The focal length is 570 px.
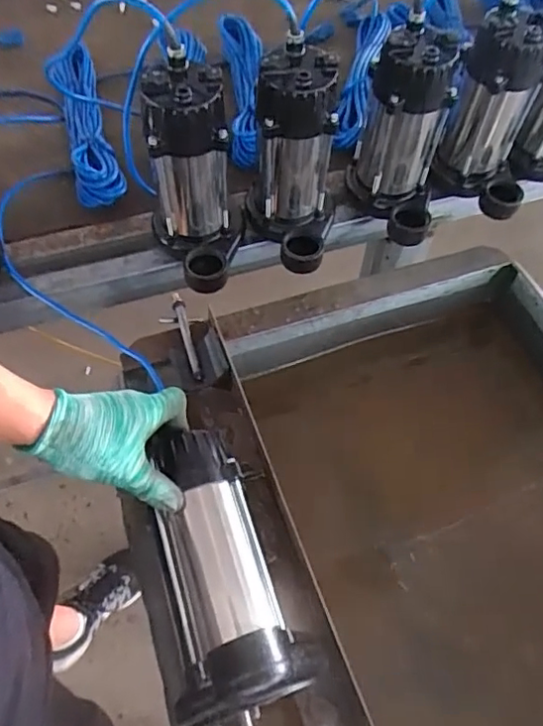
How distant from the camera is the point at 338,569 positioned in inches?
29.83

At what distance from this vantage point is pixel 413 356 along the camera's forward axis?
83.5cm

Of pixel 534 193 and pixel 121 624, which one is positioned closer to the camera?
pixel 534 193

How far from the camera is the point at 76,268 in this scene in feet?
2.536

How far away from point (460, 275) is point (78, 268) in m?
0.527

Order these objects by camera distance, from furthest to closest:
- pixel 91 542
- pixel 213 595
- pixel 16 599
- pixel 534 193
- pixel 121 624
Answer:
pixel 91 542 → pixel 121 624 → pixel 534 193 → pixel 213 595 → pixel 16 599

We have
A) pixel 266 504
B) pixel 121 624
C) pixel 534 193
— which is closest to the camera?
pixel 266 504

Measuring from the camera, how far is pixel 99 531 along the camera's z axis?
4.709 ft

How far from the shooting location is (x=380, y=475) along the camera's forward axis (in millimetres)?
779

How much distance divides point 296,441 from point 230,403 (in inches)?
6.52

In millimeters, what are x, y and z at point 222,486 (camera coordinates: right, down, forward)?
(-45, 112, 525)

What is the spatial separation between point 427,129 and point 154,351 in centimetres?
44.3

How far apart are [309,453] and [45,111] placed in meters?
0.703

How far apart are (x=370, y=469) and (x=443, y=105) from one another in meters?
0.479

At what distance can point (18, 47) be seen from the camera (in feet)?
3.340

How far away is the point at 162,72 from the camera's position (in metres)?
0.606

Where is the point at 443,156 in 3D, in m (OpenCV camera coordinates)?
(0.257, -0.309, 0.837)

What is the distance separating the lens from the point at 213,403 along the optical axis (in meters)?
0.667

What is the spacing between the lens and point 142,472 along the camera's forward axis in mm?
489

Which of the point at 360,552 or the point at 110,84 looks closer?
the point at 360,552

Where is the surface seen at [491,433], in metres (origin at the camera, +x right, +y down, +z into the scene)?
(0.297, 0.095, 0.768)

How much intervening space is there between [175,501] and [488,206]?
1.980ft

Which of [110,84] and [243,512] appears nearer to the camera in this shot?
[243,512]
